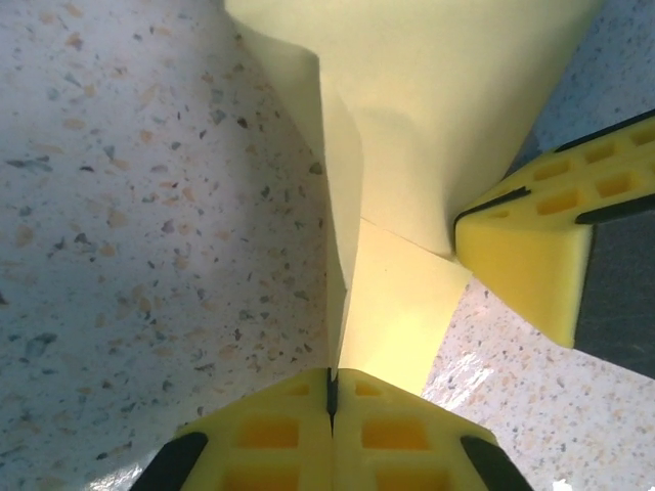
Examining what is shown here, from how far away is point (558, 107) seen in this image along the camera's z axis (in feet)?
0.45

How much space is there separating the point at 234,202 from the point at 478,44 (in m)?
0.09

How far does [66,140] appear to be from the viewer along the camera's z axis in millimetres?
77

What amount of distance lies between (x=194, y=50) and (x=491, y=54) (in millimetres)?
86

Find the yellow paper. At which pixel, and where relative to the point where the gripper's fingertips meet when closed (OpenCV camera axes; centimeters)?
(430,92), offset (2.7, -7.7, 1.7)

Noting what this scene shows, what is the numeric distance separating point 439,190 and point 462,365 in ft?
0.20

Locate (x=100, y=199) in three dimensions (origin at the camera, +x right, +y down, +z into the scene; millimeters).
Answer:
(-46, -9, 81)

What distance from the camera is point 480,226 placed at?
108 millimetres

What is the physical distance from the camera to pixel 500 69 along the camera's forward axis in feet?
0.40

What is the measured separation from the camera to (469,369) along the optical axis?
0.13 meters

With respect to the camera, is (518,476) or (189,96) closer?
(518,476)

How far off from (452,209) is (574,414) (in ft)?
0.37

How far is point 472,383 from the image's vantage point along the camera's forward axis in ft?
0.44

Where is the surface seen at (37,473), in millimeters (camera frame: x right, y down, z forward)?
(-60, 47, 82)

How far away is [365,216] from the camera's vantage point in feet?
0.35

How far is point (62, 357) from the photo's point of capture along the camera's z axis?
0.267 feet

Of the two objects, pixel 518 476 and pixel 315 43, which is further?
pixel 315 43
